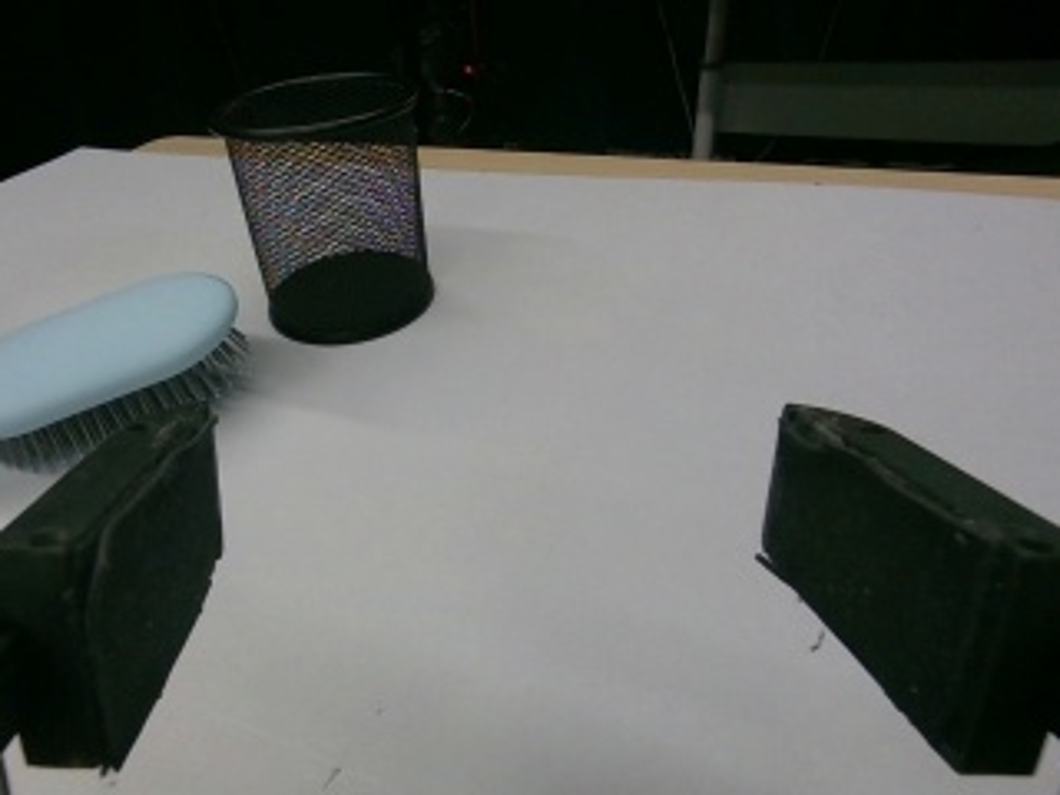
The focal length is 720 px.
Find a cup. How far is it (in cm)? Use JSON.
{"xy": [316, 130], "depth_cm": 27.0}
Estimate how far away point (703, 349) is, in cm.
29.3
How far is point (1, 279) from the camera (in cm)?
43.5
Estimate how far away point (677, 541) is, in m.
0.22
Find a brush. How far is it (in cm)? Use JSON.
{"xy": [134, 356], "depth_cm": 26.5}
